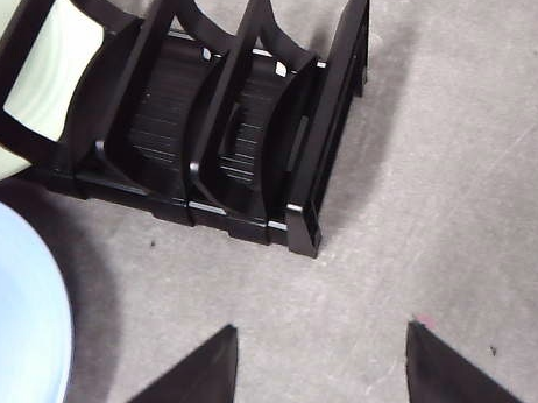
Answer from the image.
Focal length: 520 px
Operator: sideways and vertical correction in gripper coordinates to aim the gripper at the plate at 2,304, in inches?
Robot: Go 6.8 inches left and 3.1 inches down.
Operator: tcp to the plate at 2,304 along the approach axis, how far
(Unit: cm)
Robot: 14.8 centimetres.
